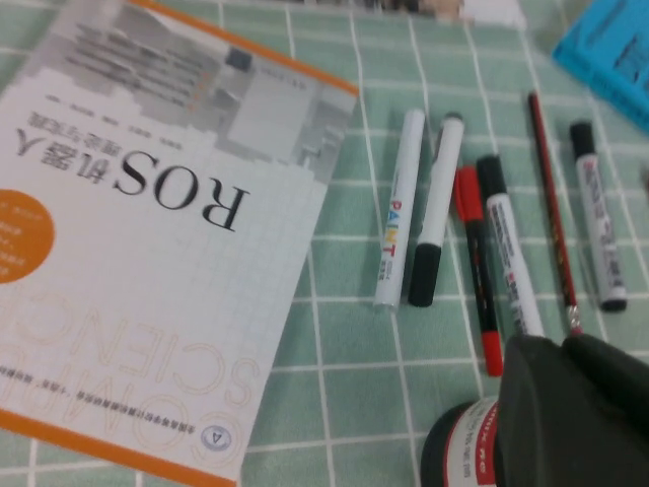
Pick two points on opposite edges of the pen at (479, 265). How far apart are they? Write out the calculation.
Real size: about 13.2 cm
Edges: (462, 168), (498, 375)
Size in the image = sqrt((498 - 462)^2 + (375 - 168)^2) = 210 px
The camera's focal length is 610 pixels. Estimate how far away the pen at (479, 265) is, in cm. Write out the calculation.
Distance from the camera = focal length * real size / size in the image = 610 * 13.2 / 210 = 38.3 cm
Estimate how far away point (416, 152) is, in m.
0.391
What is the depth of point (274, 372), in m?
0.331
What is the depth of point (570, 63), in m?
0.447
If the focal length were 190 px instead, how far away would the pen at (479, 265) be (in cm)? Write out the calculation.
Distance from the camera = focal length * real size / size in the image = 190 * 13.2 / 210 = 11.9 cm
